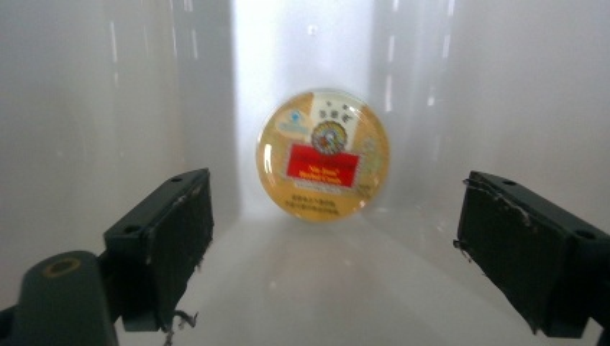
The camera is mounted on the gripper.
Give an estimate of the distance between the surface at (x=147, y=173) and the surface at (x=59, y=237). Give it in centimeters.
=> 7.1 centimetres
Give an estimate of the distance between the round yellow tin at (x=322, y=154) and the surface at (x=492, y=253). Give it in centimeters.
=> 11.2 centimetres
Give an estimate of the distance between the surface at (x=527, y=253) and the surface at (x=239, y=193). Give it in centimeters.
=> 15.3 centimetres
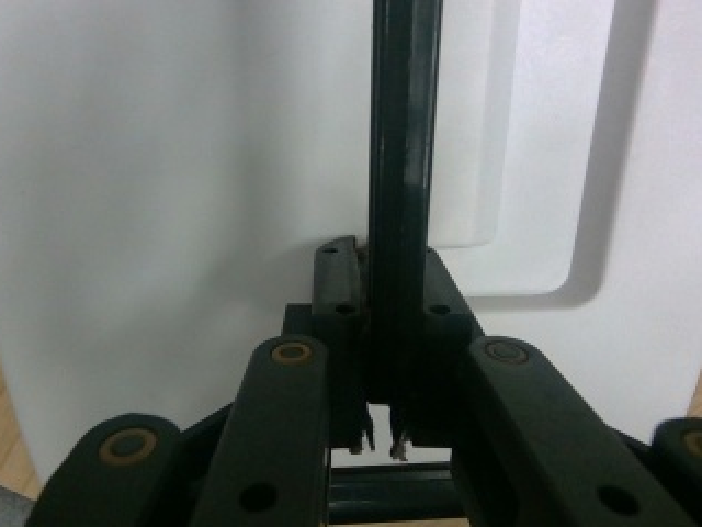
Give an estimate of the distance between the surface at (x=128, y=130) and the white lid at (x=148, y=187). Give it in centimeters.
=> 1.2 centimetres
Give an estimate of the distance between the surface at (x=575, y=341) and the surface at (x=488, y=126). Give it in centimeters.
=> 5.8 centimetres
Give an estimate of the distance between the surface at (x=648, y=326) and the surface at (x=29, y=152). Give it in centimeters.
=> 14.7 centimetres
